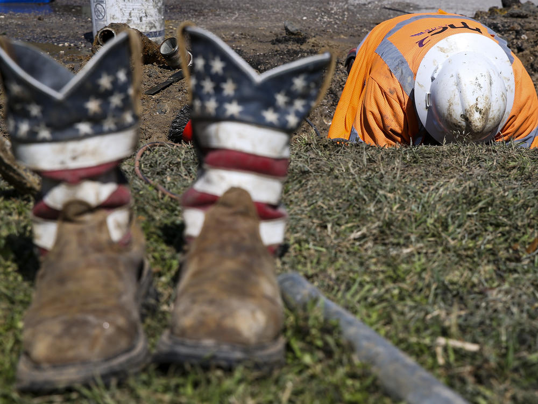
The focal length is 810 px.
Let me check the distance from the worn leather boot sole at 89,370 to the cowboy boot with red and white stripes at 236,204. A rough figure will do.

9 inches

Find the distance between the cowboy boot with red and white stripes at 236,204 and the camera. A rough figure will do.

32 inches

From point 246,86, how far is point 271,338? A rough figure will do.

10 inches

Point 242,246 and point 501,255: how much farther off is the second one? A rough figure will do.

6 inches

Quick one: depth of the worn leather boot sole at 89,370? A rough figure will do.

29 inches

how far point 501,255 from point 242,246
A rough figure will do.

13 inches

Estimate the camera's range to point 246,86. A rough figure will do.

32 inches

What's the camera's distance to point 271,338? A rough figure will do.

30 inches

